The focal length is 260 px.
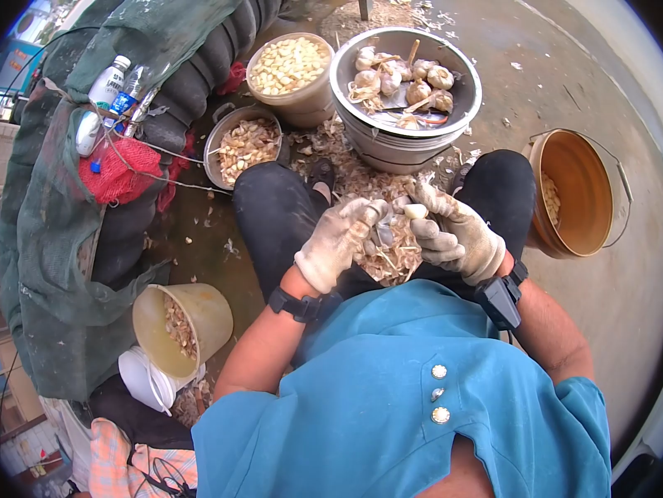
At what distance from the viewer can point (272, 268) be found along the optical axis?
15.10 inches

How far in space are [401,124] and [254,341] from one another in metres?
0.491

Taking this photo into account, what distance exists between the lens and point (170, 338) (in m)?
0.772

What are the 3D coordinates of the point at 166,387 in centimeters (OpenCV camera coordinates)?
(-57.7, 47.7, 64.9)

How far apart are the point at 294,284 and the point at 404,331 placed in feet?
0.477

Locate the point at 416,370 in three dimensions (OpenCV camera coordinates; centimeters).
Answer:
(8.2, 11.6, 21.4)

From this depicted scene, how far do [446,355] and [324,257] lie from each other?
0.566ft

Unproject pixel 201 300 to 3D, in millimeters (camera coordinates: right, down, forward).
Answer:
(-424, 165, 739)

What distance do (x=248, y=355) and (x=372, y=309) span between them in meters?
0.172

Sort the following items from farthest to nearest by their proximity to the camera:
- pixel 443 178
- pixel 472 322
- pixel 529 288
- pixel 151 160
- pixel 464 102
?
pixel 443 178
pixel 464 102
pixel 151 160
pixel 472 322
pixel 529 288

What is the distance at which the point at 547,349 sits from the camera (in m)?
0.213

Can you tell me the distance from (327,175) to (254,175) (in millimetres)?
417

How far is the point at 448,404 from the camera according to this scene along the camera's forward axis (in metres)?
0.163

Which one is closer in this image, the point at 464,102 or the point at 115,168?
the point at 115,168

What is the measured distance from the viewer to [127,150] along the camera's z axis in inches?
13.12

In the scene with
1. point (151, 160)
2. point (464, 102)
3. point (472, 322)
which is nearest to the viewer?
point (472, 322)

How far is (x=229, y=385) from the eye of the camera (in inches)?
10.95

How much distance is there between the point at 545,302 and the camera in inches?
8.97

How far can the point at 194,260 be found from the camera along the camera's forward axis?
35.69 inches

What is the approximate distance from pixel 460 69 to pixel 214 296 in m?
0.987

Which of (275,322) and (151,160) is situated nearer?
(275,322)

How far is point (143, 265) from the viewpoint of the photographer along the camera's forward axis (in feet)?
3.013

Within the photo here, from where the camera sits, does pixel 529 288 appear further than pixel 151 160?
No
